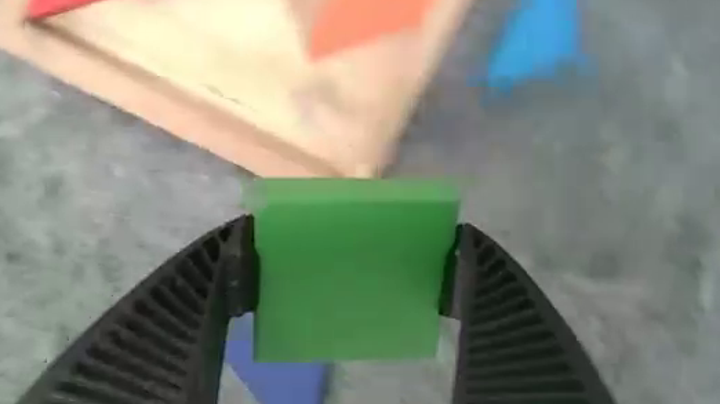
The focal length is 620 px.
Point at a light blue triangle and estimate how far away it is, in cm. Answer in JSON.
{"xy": [540, 24], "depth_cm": 19.3}
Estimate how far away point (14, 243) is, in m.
0.201
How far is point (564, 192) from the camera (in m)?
0.210
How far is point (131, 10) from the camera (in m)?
0.189
